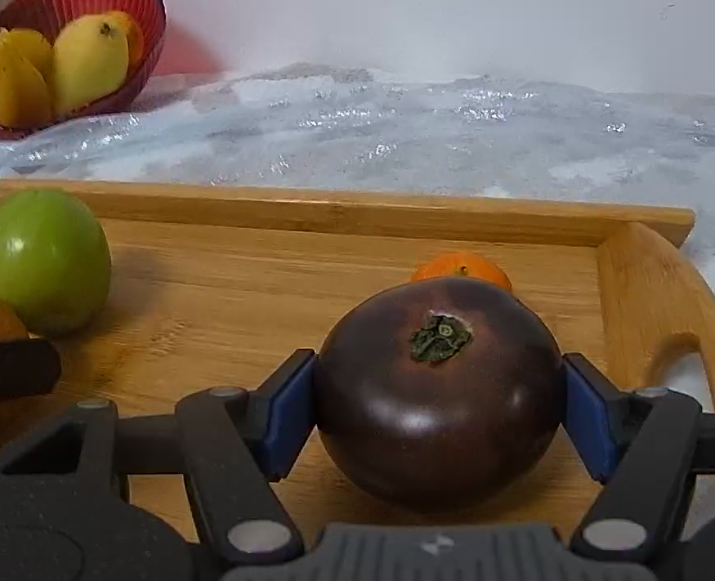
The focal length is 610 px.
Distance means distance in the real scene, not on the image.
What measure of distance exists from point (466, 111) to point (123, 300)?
0.911 feet

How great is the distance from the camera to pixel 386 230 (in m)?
0.27

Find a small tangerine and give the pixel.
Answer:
[462,268]

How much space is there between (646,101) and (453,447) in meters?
0.41

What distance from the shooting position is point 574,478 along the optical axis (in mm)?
168

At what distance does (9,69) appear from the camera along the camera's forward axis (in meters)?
0.41

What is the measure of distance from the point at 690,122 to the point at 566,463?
33.2 cm

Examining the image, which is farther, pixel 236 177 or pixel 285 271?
pixel 236 177

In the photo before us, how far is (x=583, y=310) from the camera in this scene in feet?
0.73

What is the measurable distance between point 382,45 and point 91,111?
28.8 cm

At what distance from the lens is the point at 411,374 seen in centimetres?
12.6

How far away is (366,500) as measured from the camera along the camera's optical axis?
0.17 meters

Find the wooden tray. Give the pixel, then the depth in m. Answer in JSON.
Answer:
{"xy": [317, 205], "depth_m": 0.277}

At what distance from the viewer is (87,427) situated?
3.40 inches

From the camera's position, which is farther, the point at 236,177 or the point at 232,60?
the point at 232,60

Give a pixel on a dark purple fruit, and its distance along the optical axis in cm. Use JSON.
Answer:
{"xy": [440, 397], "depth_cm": 12.2}

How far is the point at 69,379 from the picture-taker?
22.4 centimetres

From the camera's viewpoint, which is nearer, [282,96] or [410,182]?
[410,182]

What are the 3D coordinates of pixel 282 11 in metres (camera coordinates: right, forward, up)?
(-0.083, 0.571, 0.280)

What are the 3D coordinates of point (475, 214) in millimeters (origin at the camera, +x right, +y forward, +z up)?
(51, 258, 33)
